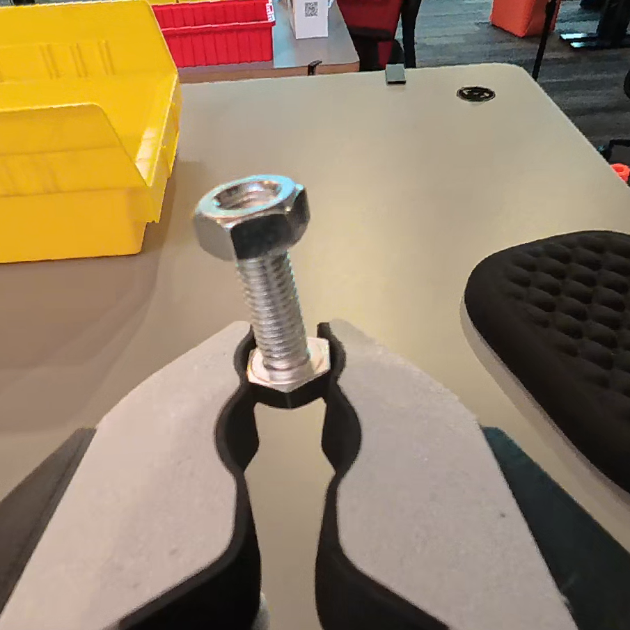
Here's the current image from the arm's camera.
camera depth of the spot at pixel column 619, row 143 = 270.2 centimetres.
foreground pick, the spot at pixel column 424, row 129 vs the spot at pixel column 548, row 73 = The spot at pixel column 424, row 129.
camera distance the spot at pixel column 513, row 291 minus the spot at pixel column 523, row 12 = -383.2 centimetres.
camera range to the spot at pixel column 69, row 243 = 36.3 centimetres.
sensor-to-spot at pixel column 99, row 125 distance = 30.9 centimetres.
